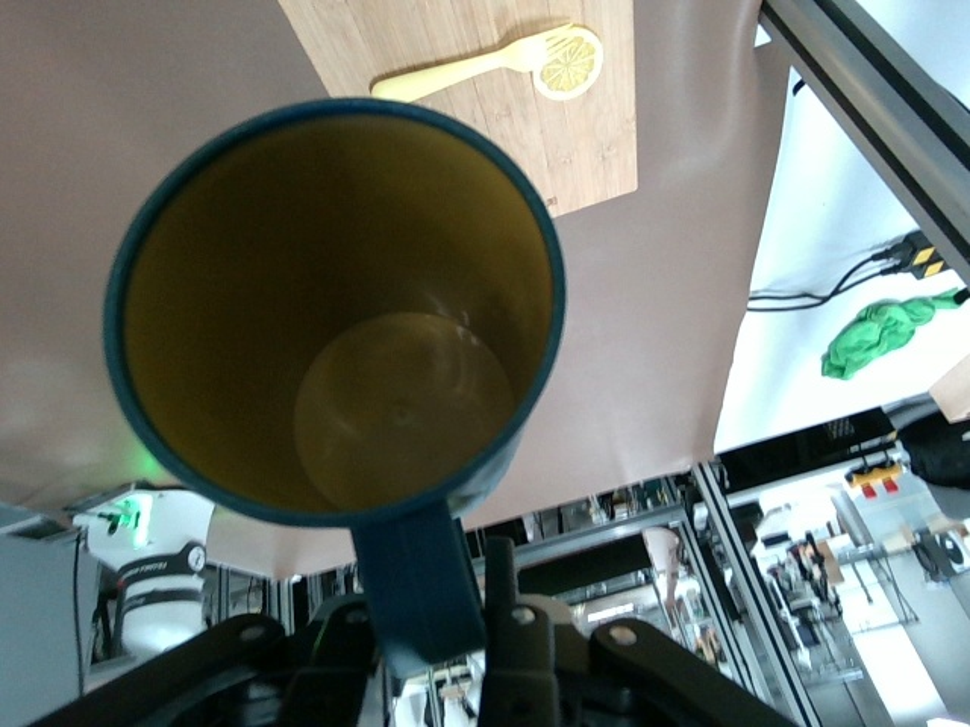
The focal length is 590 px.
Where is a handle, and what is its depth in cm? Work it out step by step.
Pixel: (413, 556)
Endpoints: (369, 604), (473, 576)
Apparent size = √((473 - 369)² + (604 - 576)²) = 108 px
Real size ≈ 1.9 cm
Depth = focal length × real size / apparent size = 590 × 1.9 / 108 = 10.4 cm
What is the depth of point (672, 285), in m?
0.793
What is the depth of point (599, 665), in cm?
10.7
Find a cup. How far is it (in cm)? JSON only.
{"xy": [335, 306], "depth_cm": 16.9}
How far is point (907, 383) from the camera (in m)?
1.341
